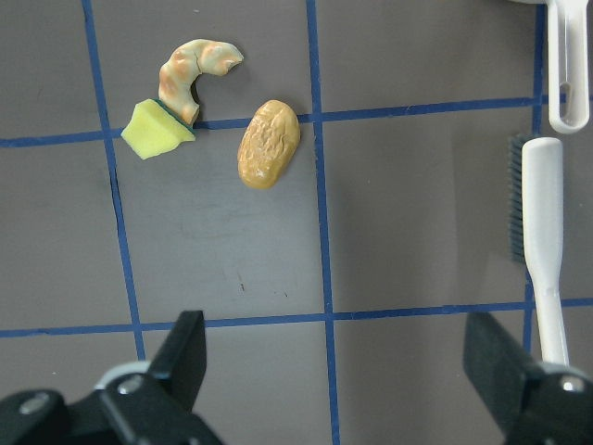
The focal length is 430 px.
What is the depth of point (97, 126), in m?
0.482
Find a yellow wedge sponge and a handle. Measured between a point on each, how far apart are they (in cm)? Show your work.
Yellow wedge sponge: pixel (153, 133), depth ≈ 43.8 cm
Handle: pixel (542, 152), depth ≈ 42.3 cm
Gap across the image ≈ 39.0 cm
Depth gap = 43.8 - 42.3 = 1.5 cm
Total distance = sqrt(gap across the image^2 + depth gap^2) = sqrt(39.0^2 + 1.5^2) = 39.0 cm
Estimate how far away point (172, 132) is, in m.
0.435
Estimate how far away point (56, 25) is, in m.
0.467
